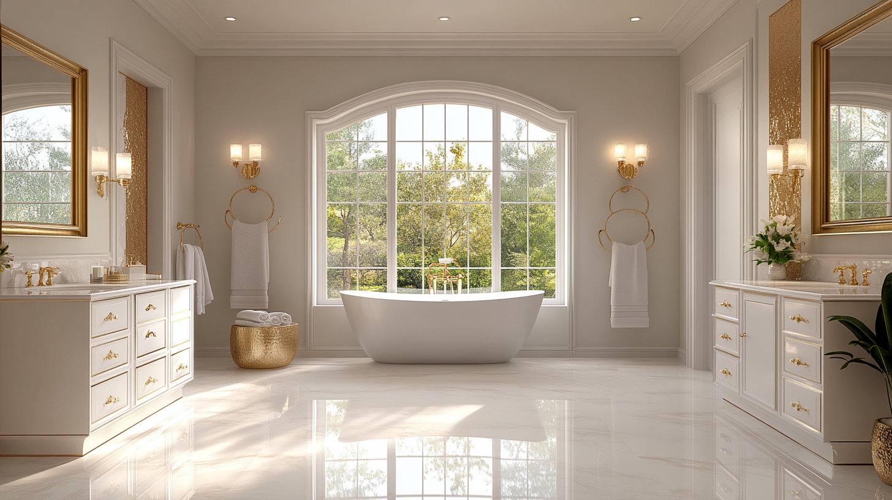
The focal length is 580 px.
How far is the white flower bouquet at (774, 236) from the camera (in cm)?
336.9
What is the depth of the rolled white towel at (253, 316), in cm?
466.4
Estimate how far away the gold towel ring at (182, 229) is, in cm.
484.4
